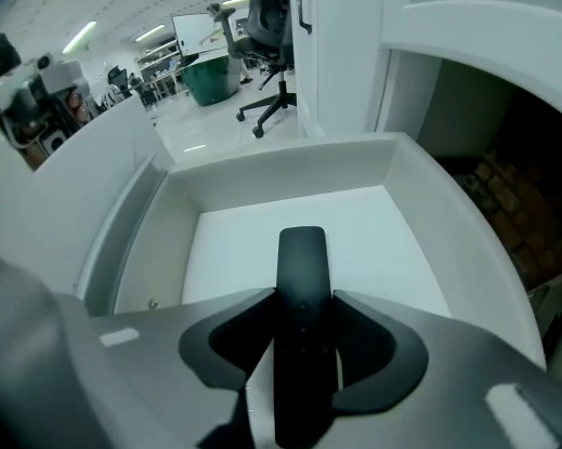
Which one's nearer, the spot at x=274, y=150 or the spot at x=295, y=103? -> The spot at x=274, y=150
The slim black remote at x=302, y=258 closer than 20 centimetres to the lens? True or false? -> True
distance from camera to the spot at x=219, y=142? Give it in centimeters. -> About 92.4 centimetres
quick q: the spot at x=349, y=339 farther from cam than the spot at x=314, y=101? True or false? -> False
